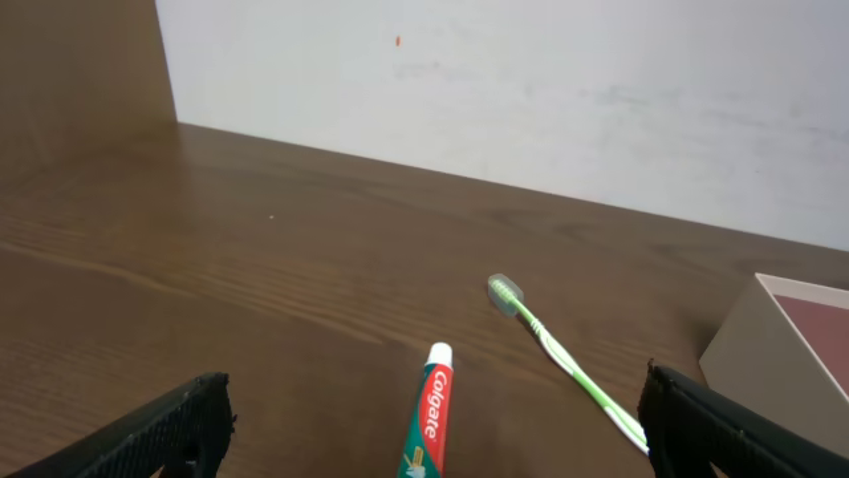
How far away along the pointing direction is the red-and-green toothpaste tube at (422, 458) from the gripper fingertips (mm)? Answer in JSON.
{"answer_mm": 88}
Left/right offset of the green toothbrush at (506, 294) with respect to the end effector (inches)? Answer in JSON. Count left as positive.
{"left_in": -2.6}
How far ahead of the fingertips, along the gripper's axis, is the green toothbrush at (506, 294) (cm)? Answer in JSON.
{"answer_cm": 23.9}
